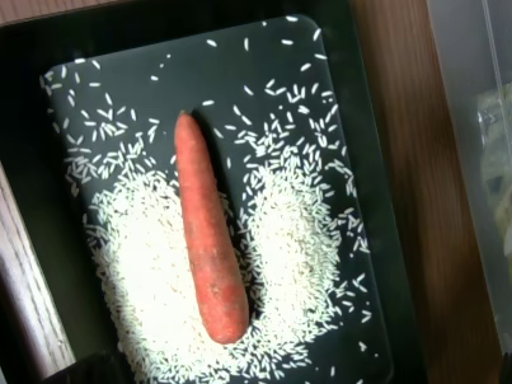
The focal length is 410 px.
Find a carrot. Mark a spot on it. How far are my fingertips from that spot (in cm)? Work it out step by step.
Where the fingertips would meet: at (302, 373), depth ≈ 9.5 cm
Carrot: at (212, 260), depth ≈ 23.9 cm
Forward = object depth − fingertip depth = 23.9 − 9.5 = 14.4 cm
Right of the fingertips ≈ -5.3 cm
Down from the fingertips ≈ -1.5 cm
Straight-line distance = √(forward² + right² + down²) = √(14.4² + (-5.3)² + (-1.5)²) = 15.4 cm
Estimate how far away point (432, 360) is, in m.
0.29
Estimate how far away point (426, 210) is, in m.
0.27
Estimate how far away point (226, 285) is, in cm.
24.2
